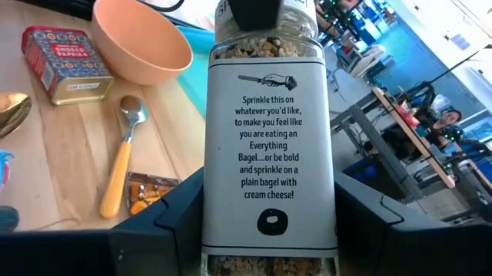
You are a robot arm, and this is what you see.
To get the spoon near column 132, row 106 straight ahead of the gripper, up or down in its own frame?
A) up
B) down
B
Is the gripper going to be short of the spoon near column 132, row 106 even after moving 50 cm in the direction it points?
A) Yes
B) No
B
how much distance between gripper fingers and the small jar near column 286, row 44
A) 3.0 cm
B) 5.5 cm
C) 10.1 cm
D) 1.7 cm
B
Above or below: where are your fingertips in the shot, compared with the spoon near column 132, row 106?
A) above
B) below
B
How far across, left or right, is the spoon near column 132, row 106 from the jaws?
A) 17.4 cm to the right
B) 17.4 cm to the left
B
